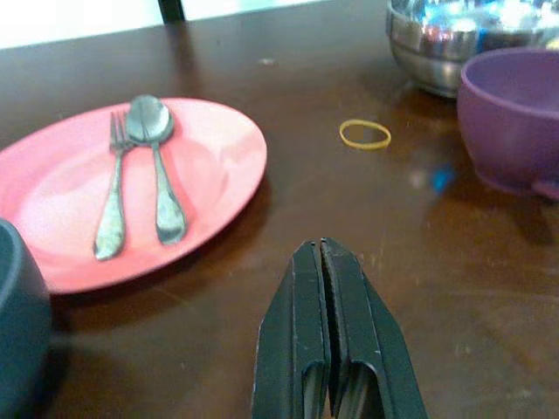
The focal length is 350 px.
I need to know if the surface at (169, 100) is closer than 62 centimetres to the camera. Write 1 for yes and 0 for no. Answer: 1
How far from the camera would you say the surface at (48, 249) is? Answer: approximately 21.5 centimetres
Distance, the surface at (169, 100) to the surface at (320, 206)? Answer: approximately 18.5 centimetres
